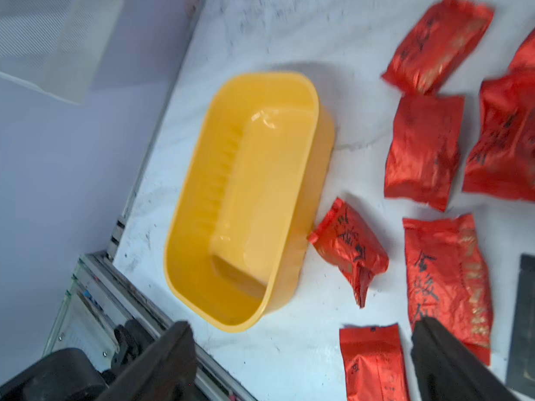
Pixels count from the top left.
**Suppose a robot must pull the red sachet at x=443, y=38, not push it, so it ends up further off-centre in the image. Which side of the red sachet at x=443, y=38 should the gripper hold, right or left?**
Right

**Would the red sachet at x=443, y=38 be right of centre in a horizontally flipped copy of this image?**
No

